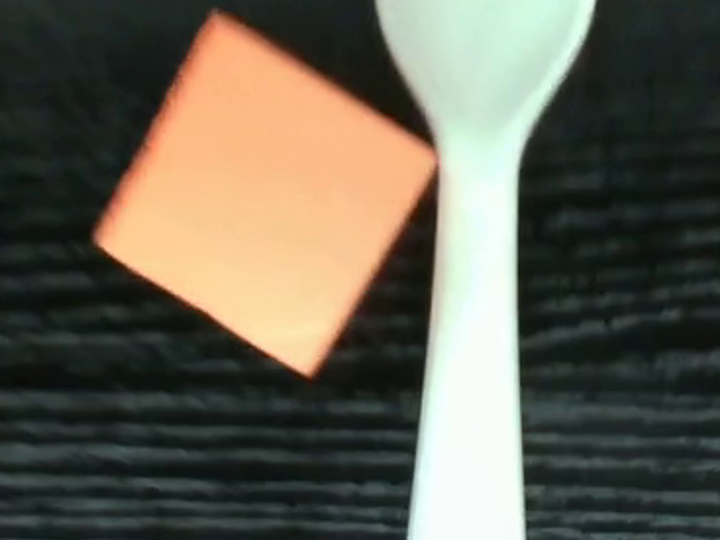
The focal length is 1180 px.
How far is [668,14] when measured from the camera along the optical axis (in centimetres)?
21.6

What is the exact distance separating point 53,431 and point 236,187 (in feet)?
0.247

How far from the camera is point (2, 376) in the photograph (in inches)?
8.99

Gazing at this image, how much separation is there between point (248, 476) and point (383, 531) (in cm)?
2.8

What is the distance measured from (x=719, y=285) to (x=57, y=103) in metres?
0.127

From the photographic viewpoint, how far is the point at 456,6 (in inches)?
7.80

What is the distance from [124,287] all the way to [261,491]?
0.156 feet

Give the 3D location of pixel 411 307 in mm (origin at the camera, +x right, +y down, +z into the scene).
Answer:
(10, 7, 223)

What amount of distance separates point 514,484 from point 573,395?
0.021 meters

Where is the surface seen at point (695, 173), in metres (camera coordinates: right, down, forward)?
(0.060, -0.017, 0.217)

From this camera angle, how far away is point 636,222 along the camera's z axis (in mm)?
218

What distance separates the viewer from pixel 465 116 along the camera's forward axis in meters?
0.201

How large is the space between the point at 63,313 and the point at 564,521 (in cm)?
10.4

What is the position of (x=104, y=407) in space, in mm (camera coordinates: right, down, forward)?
(-50, 27, 228)

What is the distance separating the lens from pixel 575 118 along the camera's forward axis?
0.715ft

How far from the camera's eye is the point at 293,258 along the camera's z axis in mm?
184

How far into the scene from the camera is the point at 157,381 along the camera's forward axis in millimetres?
227

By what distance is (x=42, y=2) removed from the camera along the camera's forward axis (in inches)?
8.75
